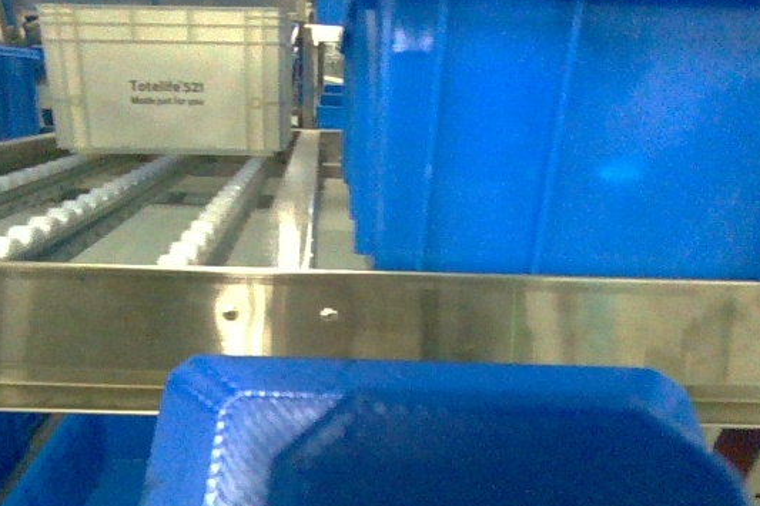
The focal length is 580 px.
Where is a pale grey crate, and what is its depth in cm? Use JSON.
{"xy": [171, 79], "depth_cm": 90.0}
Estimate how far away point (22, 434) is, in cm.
100.3
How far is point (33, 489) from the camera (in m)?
0.727
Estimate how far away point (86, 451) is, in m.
0.895
